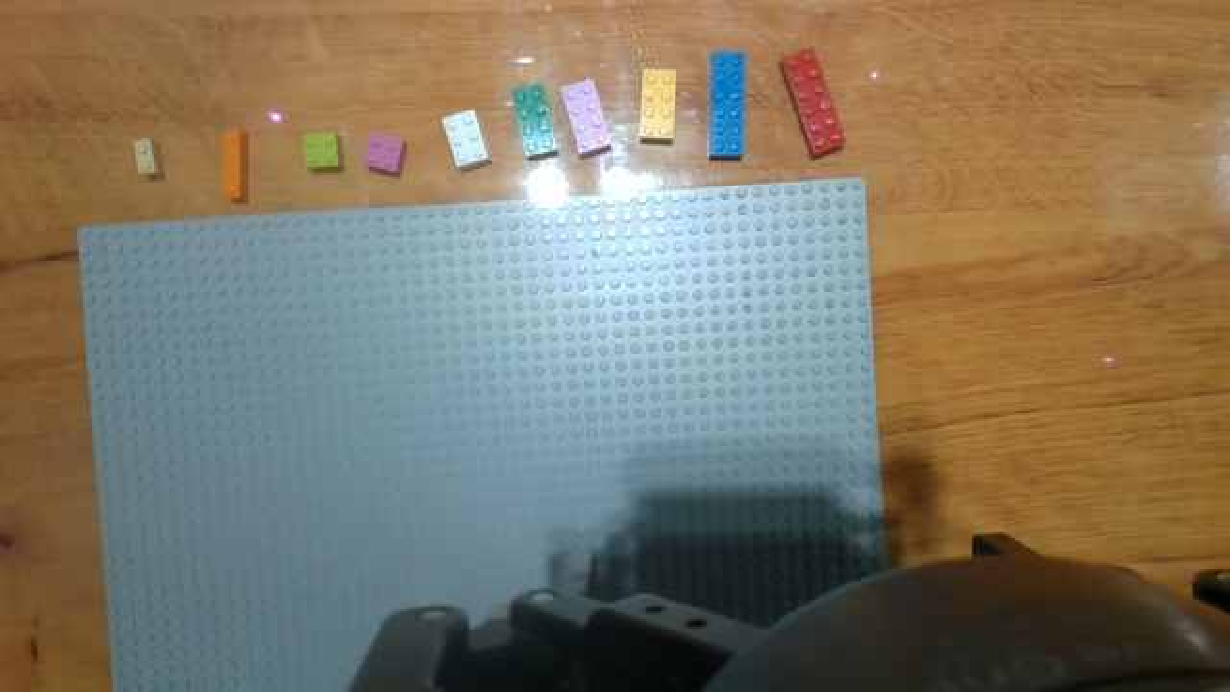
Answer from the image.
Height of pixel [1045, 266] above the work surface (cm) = 0.0
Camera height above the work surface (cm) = 42.8
